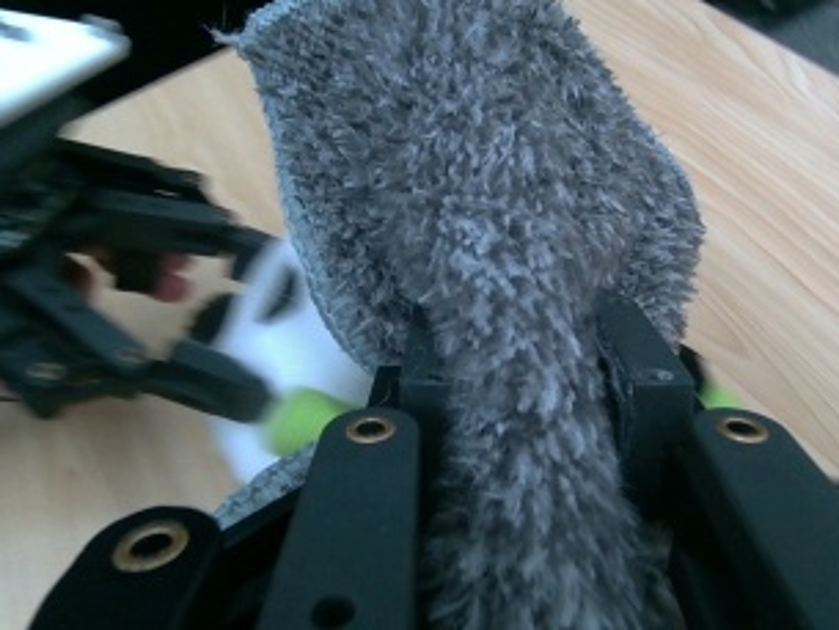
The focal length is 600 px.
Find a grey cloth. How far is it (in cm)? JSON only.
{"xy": [496, 246], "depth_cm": 8.9}
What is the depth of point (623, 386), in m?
0.078
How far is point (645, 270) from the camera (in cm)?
10.8
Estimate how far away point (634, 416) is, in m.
0.075
